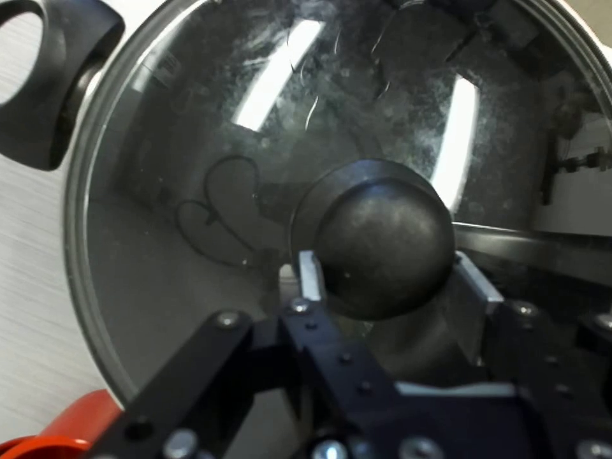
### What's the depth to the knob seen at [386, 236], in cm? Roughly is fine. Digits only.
15

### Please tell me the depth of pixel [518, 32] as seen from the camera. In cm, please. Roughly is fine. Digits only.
20

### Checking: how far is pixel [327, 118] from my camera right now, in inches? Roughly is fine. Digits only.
8

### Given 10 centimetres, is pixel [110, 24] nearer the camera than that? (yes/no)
No

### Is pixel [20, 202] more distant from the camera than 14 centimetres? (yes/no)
Yes

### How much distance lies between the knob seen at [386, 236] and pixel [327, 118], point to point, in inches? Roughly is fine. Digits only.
3

